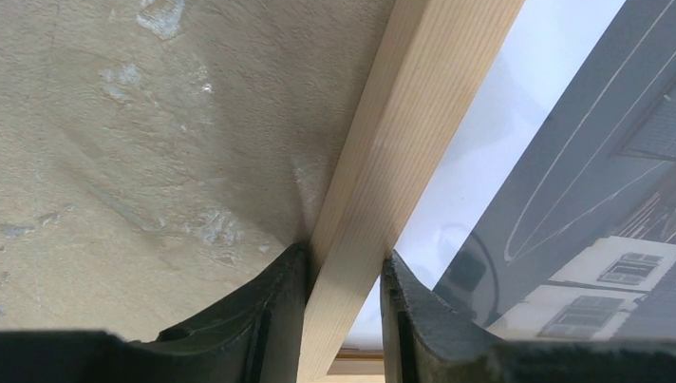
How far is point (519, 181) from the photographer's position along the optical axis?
0.134 m

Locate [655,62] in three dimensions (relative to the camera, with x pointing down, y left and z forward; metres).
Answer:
(-0.037, -0.092, 0.110)

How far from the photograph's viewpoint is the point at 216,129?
0.114m

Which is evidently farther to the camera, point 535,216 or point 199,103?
point 535,216

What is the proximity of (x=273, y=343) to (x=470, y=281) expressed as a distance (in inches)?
4.32

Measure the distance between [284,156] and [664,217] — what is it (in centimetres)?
15.2

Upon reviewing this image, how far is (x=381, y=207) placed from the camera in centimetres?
11.9

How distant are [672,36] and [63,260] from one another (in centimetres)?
19.8

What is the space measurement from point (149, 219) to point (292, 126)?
56mm

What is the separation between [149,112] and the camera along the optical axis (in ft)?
0.358

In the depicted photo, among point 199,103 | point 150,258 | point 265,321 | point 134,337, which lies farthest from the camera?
point 134,337

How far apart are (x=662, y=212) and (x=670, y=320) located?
0.102 meters

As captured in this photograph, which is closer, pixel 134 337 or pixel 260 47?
pixel 260 47

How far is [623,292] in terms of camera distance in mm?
186

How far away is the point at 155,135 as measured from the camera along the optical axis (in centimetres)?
11.3

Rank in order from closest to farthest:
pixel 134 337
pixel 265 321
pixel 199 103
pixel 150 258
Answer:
pixel 265 321, pixel 199 103, pixel 150 258, pixel 134 337

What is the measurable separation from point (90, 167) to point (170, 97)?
0.110 feet

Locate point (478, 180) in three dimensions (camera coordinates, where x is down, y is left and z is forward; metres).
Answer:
(-0.004, -0.046, 0.132)

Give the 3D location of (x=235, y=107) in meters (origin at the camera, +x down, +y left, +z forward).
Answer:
(-0.022, 0.027, 0.111)

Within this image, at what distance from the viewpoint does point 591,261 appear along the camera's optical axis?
0.167 meters

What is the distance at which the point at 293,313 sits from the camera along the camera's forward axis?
3.99 inches

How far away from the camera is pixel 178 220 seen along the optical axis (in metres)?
0.134

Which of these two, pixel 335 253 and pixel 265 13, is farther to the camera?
pixel 335 253
